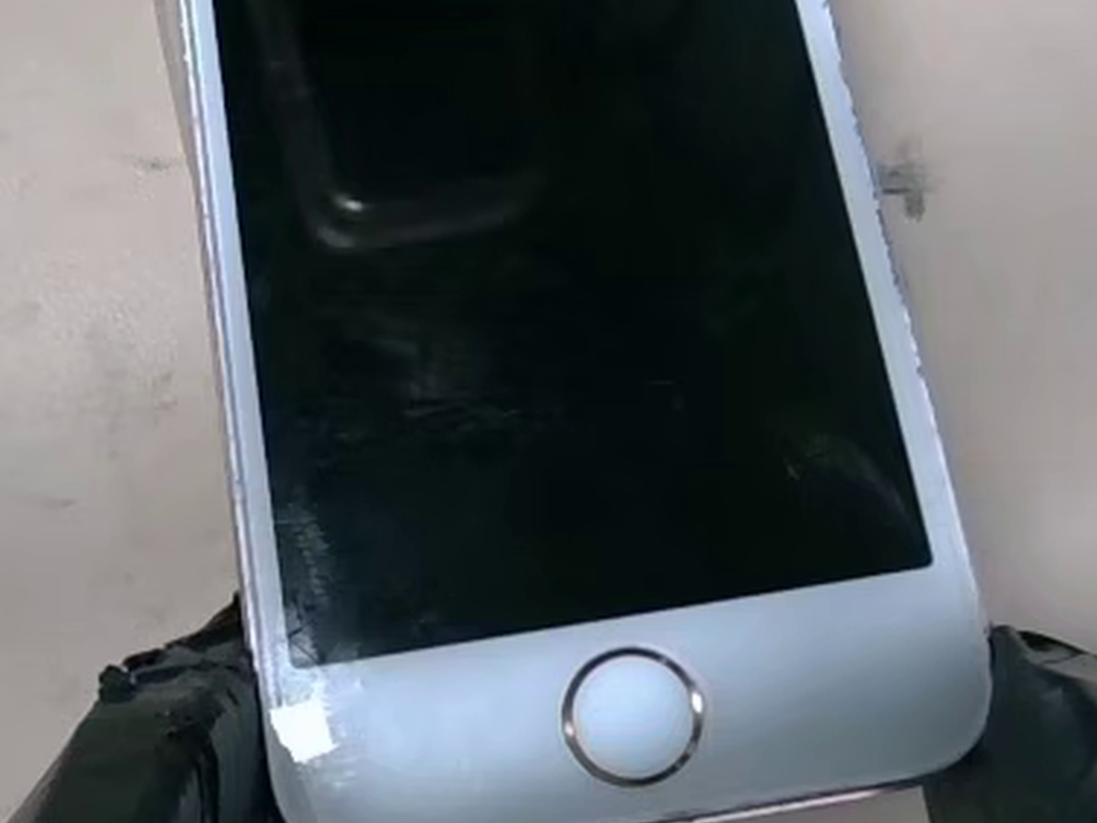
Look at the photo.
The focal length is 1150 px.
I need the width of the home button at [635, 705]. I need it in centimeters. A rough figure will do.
about 1 cm
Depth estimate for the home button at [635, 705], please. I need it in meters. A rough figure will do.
about 0.08 m
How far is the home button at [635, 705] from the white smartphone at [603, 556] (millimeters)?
about 11 mm
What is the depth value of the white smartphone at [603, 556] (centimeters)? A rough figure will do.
about 9 cm
